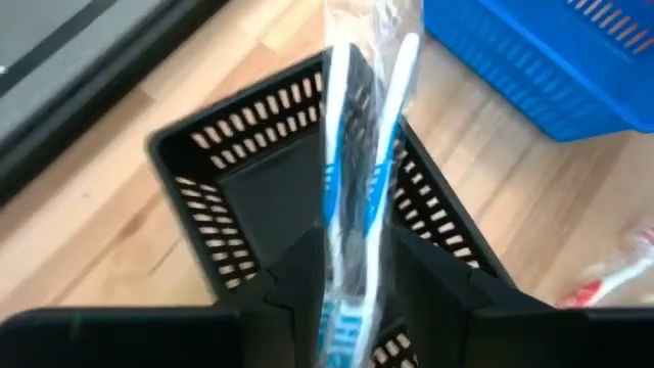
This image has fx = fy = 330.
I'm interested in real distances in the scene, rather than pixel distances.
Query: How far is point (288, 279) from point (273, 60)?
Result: Roughly 18.7 cm.
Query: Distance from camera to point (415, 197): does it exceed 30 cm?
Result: no
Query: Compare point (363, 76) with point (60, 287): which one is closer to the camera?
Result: Point (363, 76) is nearer the lens.
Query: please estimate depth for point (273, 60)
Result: Around 22.2 cm.
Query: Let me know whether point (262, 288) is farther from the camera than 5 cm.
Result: yes
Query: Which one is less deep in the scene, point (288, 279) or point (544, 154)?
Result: The nearer one is point (288, 279).
